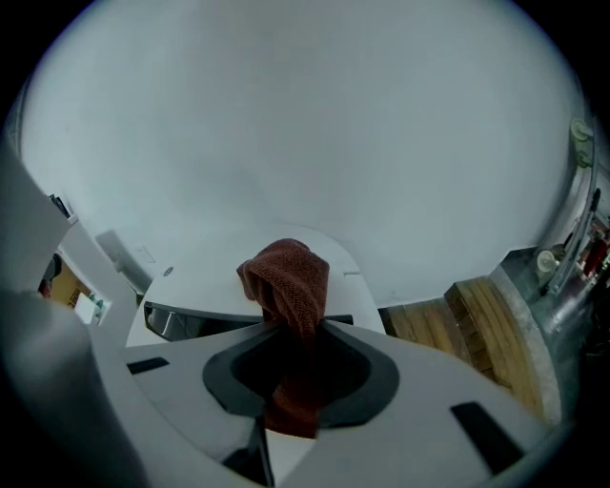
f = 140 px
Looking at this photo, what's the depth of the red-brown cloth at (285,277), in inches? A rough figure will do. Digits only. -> 4
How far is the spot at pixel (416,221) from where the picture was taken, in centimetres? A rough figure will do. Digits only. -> 29
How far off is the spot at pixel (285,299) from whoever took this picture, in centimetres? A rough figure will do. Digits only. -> 9
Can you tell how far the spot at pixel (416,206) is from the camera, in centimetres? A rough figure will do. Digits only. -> 27
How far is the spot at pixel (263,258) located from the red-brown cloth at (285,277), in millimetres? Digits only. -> 24
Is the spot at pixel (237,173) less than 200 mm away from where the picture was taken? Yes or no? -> No
